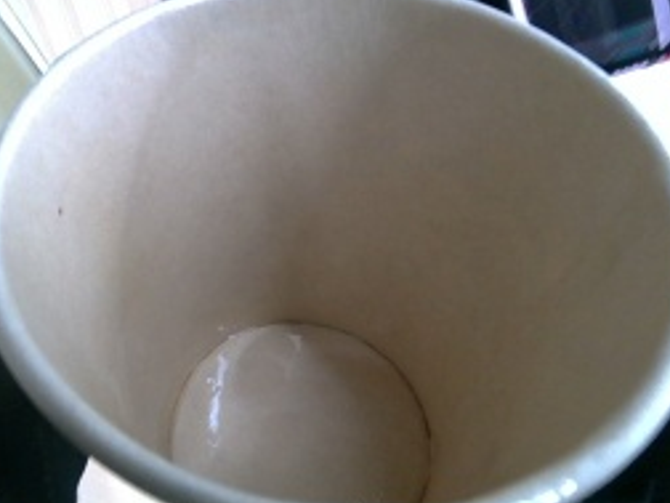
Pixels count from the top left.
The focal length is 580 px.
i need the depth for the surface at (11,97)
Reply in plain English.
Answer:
Relative to the camera, the surface at (11,97) sits at a depth of 16.1 centimeters.
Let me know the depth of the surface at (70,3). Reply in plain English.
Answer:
Seen from the camera, the surface at (70,3) lies at a depth of 34.9 centimeters.
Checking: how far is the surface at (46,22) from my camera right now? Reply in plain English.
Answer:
The estimated depth of the surface at (46,22) from the camera is 32.7 centimeters.
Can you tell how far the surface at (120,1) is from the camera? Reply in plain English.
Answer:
From where the picture was taken, the surface at (120,1) is about 39.7 centimeters away.
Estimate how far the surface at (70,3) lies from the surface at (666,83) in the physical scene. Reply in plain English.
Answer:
Measured point to point, the surface at (666,83) and the surface at (70,3) are 184.2 centimeters apart.
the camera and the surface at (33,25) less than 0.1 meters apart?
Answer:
Nope
